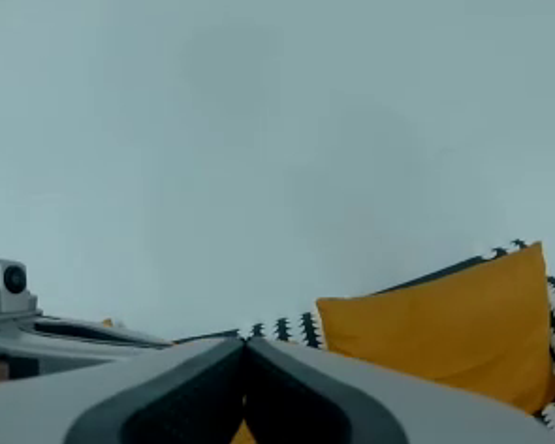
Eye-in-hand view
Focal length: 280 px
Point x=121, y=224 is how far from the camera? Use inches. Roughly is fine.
28 in

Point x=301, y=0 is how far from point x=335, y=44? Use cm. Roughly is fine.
14 cm

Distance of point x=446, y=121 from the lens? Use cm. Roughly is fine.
63 cm

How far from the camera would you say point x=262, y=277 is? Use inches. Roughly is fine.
29 in

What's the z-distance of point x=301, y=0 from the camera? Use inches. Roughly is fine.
22 in

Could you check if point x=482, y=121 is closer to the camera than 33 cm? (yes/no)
no

